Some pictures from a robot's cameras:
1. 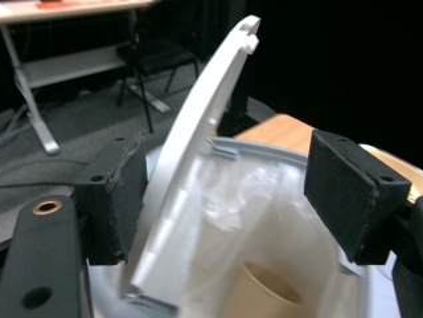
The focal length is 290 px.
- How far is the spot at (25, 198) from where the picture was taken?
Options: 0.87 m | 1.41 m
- 1.41 m
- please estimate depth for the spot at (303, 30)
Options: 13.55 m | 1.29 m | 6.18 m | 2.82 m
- 1.29 m
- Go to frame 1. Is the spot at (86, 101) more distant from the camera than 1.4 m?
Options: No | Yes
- Yes
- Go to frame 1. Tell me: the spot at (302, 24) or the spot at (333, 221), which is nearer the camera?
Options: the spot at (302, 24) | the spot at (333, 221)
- the spot at (333, 221)
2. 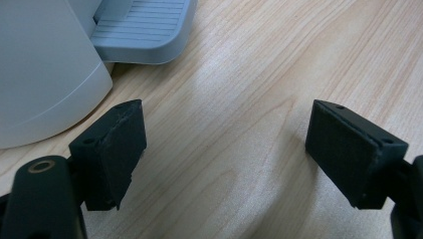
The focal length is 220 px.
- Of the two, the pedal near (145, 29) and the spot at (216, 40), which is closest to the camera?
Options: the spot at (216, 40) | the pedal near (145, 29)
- the pedal near (145, 29)
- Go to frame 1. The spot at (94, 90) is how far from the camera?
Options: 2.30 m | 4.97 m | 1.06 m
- 2.30 m
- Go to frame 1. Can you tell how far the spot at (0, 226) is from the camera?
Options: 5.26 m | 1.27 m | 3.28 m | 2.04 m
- 1.27 m
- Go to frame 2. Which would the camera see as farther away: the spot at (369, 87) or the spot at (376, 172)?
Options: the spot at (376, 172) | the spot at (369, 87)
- the spot at (369, 87)
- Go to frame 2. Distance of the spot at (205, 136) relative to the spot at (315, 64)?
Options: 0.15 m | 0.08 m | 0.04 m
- 0.08 m
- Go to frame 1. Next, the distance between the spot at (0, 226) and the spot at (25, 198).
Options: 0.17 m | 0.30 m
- 0.17 m
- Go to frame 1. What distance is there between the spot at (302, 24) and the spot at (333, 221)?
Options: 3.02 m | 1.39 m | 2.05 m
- 1.39 m
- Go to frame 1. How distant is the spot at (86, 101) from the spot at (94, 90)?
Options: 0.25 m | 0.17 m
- 0.17 m
